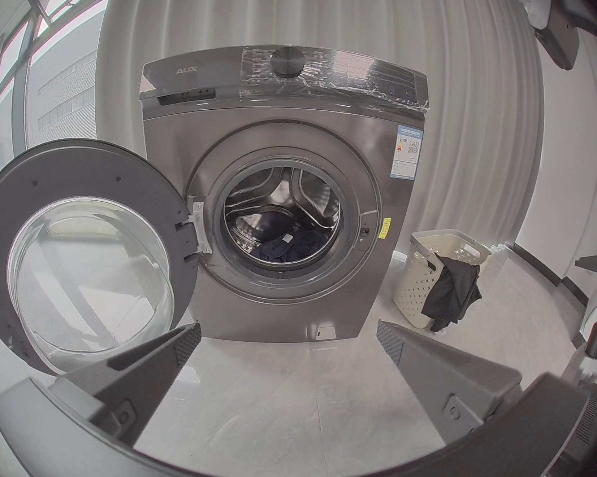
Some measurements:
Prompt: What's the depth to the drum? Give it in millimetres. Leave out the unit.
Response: 718

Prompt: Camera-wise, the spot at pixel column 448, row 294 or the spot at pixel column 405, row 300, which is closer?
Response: spot at pixel column 448, row 294

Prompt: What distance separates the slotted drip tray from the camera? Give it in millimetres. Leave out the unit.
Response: not in view

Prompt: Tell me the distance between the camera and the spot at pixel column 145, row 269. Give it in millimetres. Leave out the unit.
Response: 237

